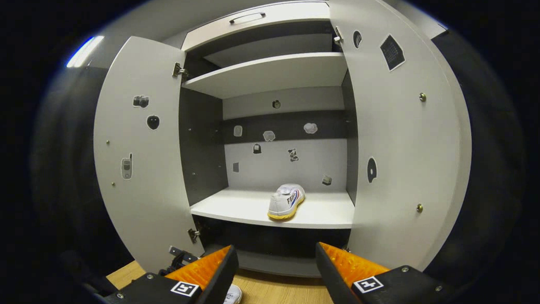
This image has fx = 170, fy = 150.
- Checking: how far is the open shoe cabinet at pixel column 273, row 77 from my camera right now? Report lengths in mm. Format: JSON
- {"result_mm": 506}
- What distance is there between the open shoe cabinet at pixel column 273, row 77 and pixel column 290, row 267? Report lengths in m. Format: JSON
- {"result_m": 0.68}
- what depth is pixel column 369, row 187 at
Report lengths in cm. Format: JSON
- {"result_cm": 23}
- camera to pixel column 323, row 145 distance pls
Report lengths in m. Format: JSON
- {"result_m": 0.60}
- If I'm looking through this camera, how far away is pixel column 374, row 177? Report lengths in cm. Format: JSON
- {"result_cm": 21}
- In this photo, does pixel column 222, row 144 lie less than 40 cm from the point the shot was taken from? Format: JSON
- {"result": false}
